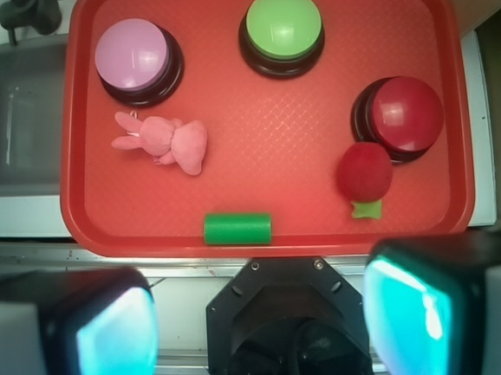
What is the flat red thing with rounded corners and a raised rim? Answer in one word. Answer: Tray
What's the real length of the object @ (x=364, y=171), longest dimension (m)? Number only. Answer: 0.068
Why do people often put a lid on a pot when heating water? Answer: To make it boil faster
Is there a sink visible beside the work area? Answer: Yes, part of a sink is visible on the left.
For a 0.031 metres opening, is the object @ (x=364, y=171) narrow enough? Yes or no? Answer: no
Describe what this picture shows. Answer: A red tray holds three round buttons with dark bases, a pink toy with long ears, a green cylinder and a round red object with a green end, with part of a gripper visible below.
